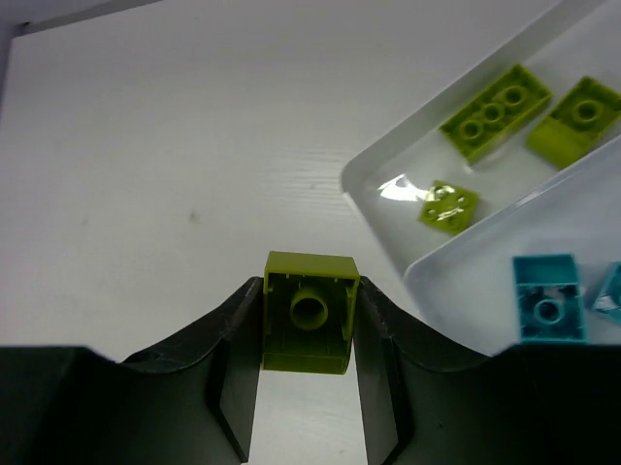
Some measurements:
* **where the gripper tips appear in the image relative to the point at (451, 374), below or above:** above
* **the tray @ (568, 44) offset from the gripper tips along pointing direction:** 17.9 cm
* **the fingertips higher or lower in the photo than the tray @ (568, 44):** lower
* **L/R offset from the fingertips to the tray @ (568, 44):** 17.3 cm right
